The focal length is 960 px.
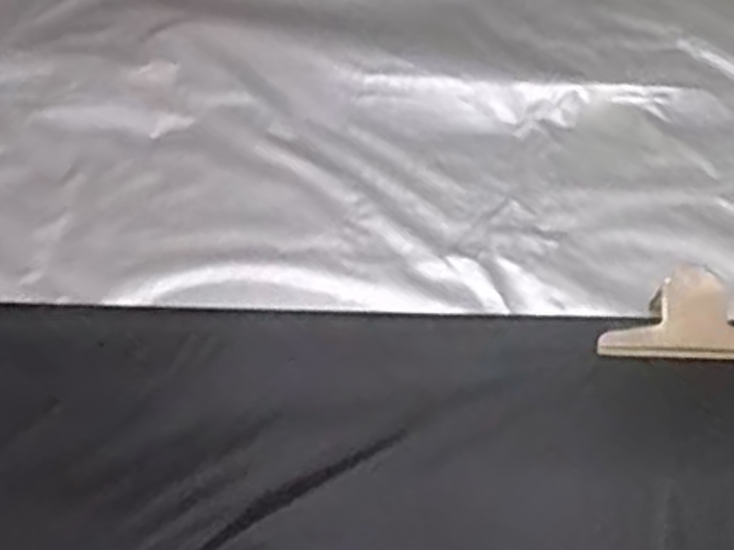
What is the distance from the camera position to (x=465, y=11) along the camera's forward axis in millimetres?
1010

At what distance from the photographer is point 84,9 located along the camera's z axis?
3.231 ft

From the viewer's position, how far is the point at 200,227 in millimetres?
816

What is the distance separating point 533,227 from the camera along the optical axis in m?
0.823

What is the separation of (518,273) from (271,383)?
226 millimetres

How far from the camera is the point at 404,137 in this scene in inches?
34.77

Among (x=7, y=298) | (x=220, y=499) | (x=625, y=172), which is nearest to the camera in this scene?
(x=220, y=499)

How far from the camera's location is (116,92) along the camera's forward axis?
37.18 inches

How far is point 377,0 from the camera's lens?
3.355 ft

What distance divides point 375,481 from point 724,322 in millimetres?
297

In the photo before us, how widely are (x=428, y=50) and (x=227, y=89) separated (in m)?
0.205

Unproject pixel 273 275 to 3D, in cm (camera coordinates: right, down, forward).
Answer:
(-7.6, 0.0, 77.6)

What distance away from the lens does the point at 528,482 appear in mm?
657

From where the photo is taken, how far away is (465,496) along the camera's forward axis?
0.647 meters

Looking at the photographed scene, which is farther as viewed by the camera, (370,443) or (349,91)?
(349,91)

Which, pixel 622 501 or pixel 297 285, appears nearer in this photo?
pixel 622 501

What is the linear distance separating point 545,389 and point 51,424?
1.170ft

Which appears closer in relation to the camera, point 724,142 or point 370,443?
point 370,443

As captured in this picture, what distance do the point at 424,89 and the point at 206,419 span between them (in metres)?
0.410

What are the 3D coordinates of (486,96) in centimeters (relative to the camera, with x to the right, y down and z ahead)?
(11.4, -17.1, 91.9)

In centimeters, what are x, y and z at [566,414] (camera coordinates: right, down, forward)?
(14.2, 10.0, 68.9)

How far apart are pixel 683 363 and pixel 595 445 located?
0.335ft

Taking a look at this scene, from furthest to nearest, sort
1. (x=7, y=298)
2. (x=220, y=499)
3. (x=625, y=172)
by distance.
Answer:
(x=625, y=172) → (x=7, y=298) → (x=220, y=499)
